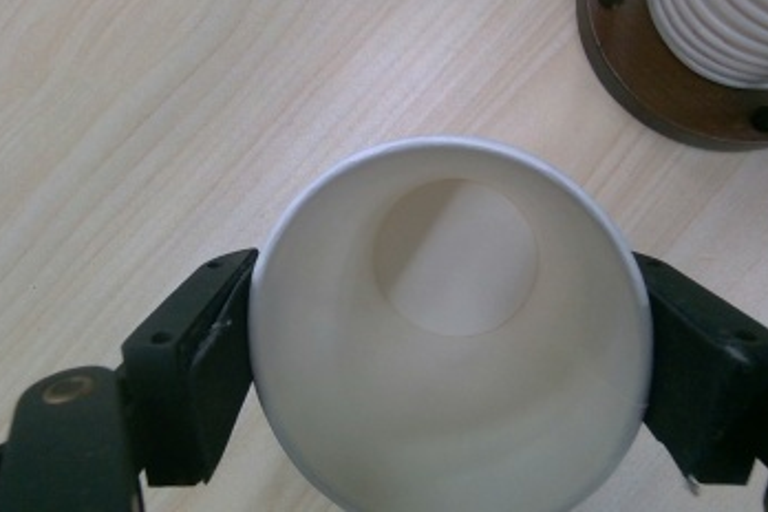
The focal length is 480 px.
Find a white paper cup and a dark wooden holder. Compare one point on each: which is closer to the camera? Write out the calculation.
White paper cup: pixel (451, 323), depth ≈ 11.8 cm
Dark wooden holder: pixel (711, 115), depth ≈ 15.8 cm
Compare the depths: 11.8 < 15.8
Answer: white paper cup
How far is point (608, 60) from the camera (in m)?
0.161
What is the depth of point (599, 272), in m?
0.082
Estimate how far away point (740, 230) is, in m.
0.166
